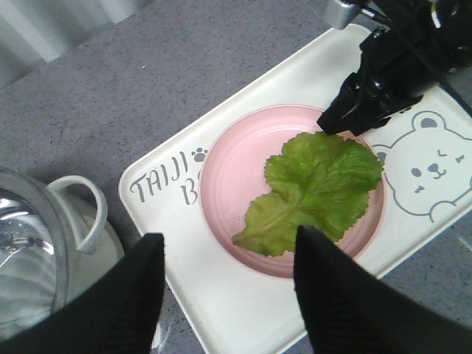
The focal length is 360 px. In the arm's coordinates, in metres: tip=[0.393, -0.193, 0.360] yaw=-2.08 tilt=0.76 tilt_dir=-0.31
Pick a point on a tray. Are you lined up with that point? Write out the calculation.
Tray: at (241, 310)
Where the gripper would land if lowered vertically: (269, 286)
Error right in the image ≈ -0.029 m
Error up in the image ≈ -0.023 m
Image right, in the arm's axes = (cos(yaw), sin(yaw)) = (cos(-2.08), sin(-2.08)) = (-0.487, -0.873)
Image up, in the arm's axes = (-sin(yaw), cos(yaw)) = (0.873, -0.487)
Move = error right × image right + error up × image up = -0.029 × (-0.487, -0.873) + (-0.023) × (0.873, -0.487) = (-0.006, 0.037) m
Target = tip + move = (0.393, -0.193) + (-0.006, 0.037) = (0.387, -0.156) m
Distance to move = √((-0.006)² + 0.037²) = 0.037 m
Lined up (within 0.02 m)? 0.037 ≥ 0.02, so no
